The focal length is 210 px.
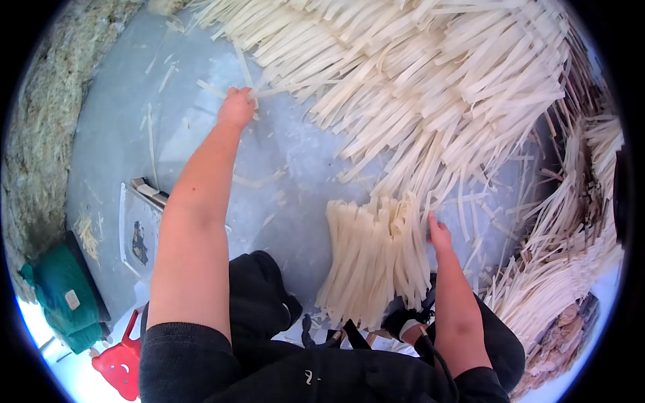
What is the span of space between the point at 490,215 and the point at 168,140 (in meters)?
1.071

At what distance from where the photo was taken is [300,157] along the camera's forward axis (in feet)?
1.651

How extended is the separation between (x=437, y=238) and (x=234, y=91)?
588 mm

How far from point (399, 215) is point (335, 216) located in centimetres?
15.0

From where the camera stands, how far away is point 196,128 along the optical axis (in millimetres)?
496

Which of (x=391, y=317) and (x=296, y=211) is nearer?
(x=296, y=211)

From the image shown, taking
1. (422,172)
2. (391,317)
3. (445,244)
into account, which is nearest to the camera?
(445,244)

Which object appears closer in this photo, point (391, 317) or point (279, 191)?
point (279, 191)

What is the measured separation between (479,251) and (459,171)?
1.065ft

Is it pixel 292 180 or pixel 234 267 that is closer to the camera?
pixel 234 267

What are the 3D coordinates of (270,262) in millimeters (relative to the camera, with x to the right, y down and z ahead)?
(-125, 178, 539)

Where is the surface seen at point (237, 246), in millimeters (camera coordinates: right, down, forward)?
(-226, 142, 556)

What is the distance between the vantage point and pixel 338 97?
444mm

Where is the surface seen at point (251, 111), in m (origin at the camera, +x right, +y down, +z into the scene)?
(-0.137, -0.184, 0.395)

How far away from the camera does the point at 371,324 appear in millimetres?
479

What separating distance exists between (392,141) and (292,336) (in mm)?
702

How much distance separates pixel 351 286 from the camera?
1.632 feet

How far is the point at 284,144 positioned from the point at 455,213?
0.525m

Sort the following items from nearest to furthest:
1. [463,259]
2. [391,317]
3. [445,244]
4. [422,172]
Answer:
[445,244], [422,172], [463,259], [391,317]

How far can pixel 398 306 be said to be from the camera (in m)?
0.596

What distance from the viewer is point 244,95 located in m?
0.385

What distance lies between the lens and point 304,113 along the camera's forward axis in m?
0.479

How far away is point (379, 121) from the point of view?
1.501 ft
